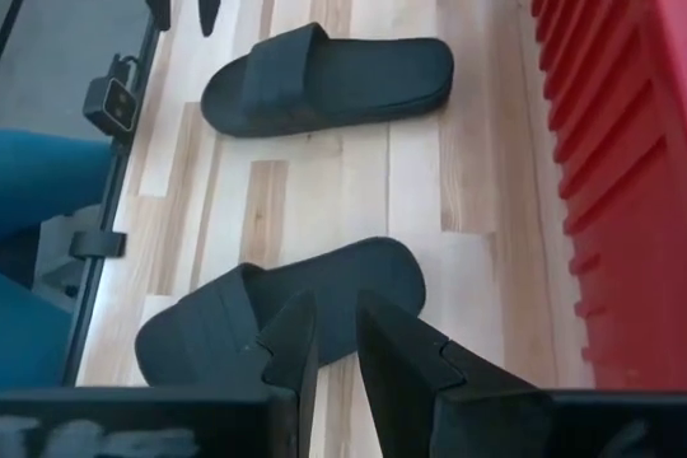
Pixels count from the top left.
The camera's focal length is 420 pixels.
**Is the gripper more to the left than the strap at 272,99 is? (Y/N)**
N

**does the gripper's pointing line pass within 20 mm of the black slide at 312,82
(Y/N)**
N

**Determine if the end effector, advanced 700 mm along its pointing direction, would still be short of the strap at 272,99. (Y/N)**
N

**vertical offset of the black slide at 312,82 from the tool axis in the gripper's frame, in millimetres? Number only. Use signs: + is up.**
51

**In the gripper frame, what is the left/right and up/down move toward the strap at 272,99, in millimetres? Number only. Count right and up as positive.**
-34, 36

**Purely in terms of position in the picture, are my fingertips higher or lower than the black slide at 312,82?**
lower

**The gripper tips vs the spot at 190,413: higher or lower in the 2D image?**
higher

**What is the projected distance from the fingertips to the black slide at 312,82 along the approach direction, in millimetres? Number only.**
312

